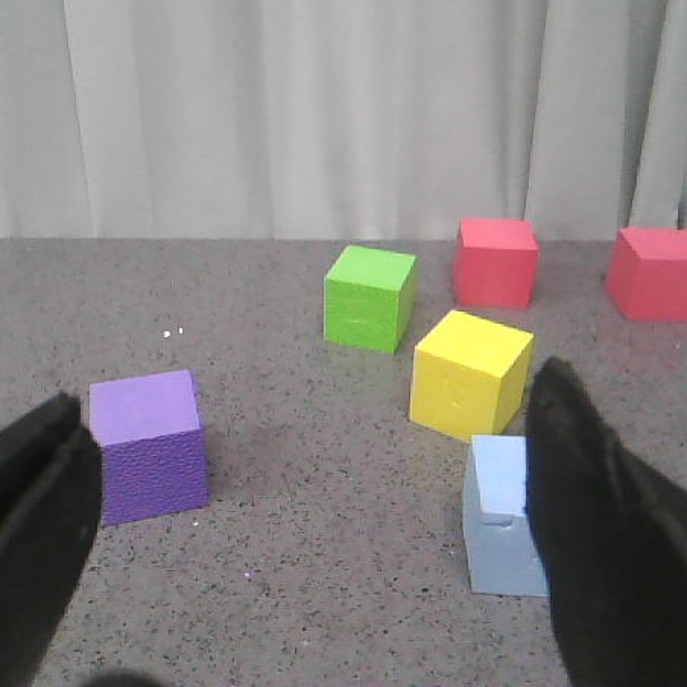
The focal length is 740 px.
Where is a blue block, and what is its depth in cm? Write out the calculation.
Pixel: (502, 554)
Endpoints: (487, 435), (510, 594)
Size in the image = sqrt((510 - 487)^2 + (594 - 435)^2) = 161 px
True size: about 8.2 cm
Depth = focal length * true size / size in the image = 740 * 8.2 / 161 = 37.7 cm
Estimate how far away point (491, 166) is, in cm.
73.8
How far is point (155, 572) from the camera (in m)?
0.409
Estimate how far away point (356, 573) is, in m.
0.409
